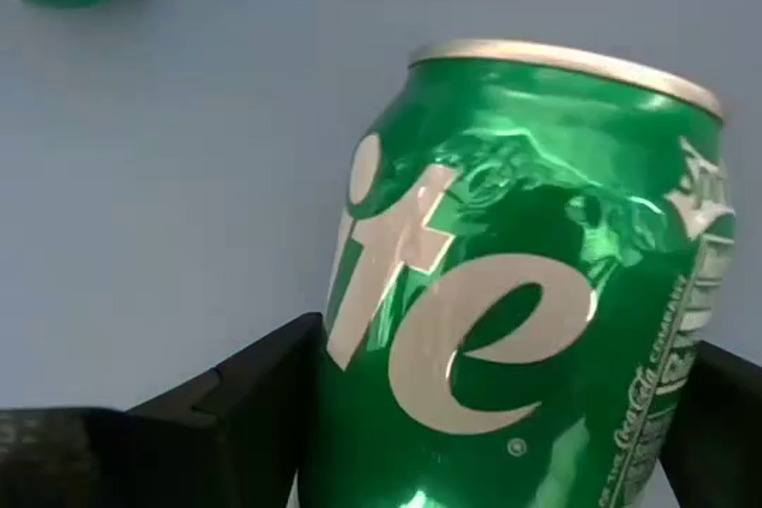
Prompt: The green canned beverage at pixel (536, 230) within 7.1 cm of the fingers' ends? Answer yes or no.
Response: Yes.

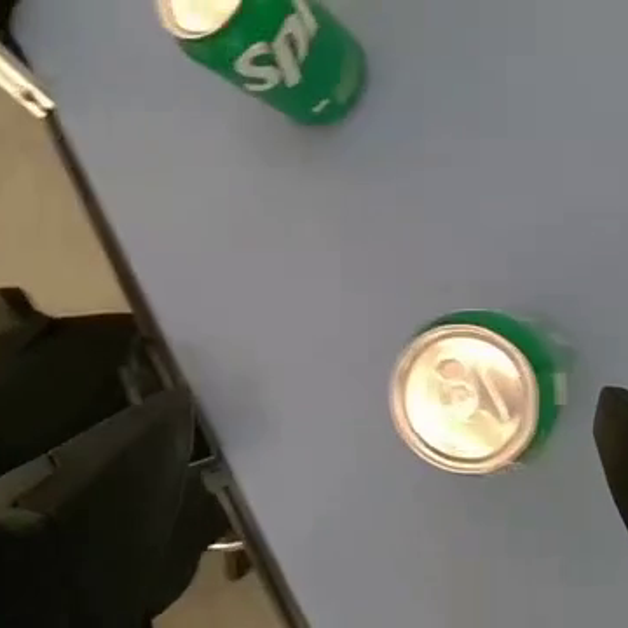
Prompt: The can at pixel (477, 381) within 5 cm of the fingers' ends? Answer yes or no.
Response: No.

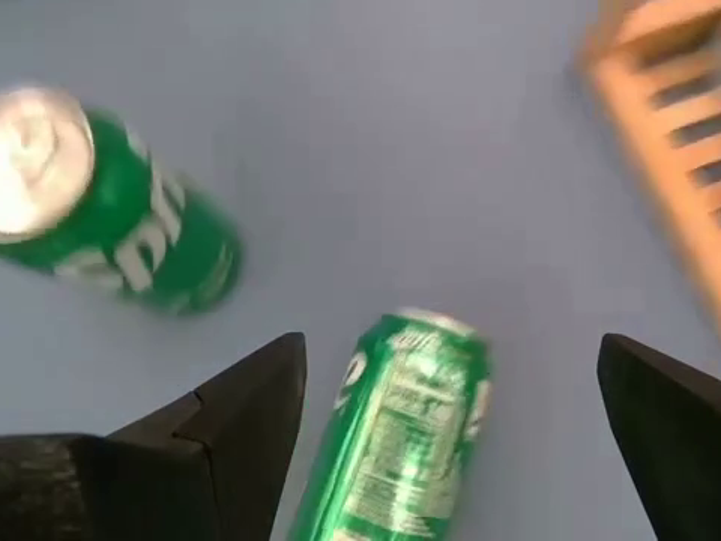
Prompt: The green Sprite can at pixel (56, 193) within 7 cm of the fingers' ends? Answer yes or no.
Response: No.

